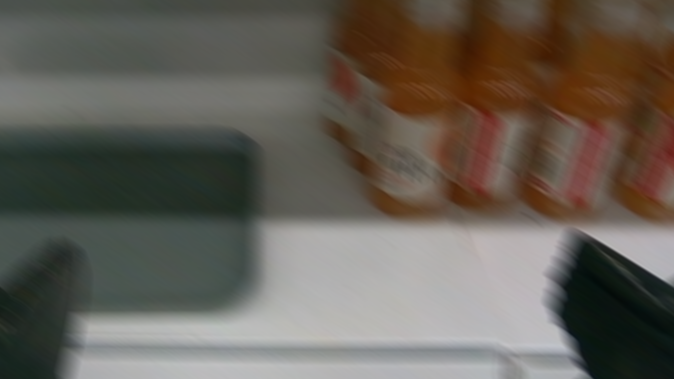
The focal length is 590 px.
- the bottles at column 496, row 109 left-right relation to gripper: right
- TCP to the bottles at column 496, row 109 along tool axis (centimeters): 35.3
